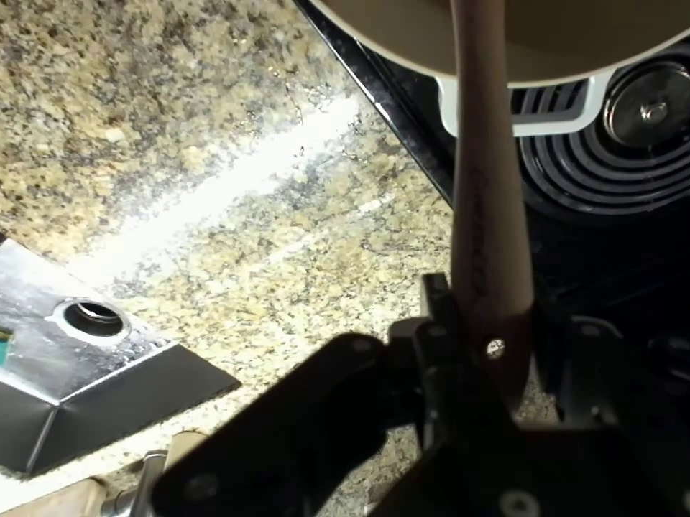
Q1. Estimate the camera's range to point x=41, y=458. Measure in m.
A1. Roughly 0.984m from the viewpoint.

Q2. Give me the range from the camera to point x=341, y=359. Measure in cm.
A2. 11.6cm, roughly.

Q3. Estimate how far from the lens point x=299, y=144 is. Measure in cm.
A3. Looks like 46.6cm.

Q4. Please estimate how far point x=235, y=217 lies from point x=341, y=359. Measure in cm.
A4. Somewhere around 42.9cm.

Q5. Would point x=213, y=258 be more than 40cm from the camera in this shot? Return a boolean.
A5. True

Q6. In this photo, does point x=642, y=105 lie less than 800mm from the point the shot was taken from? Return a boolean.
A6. True

